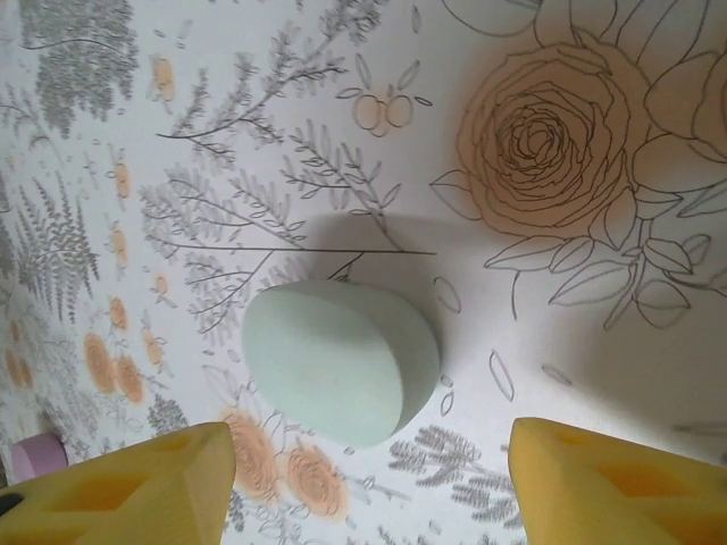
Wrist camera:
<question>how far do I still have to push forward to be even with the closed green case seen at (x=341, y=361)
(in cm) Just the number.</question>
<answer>2.1</answer>
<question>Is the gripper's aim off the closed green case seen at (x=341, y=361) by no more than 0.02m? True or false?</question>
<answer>True</answer>
